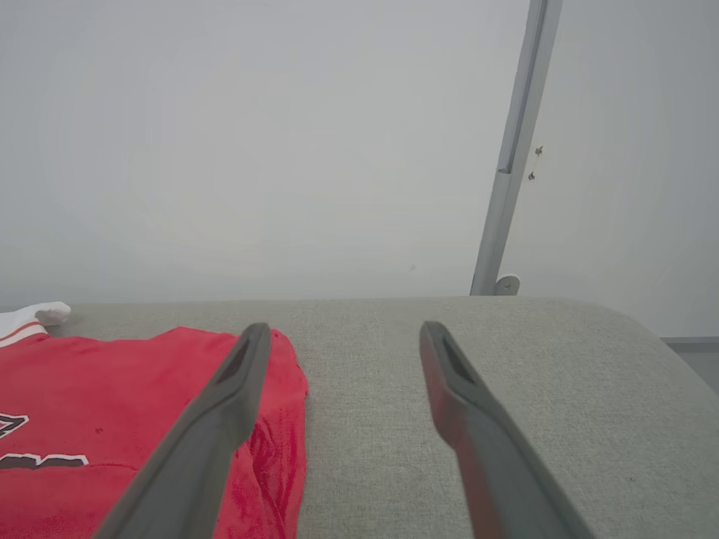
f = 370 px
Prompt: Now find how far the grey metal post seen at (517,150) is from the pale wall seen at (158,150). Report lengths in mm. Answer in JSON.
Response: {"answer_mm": 547}

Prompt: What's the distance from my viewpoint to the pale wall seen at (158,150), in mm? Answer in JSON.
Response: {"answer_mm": 500}

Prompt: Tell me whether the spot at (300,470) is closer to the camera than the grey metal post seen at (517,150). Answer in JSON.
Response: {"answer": true}

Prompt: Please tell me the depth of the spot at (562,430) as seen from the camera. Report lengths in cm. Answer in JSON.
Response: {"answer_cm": 28.7}

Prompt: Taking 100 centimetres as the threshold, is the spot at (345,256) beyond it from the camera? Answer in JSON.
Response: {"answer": false}

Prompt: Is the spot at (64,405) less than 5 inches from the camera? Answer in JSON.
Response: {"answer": false}

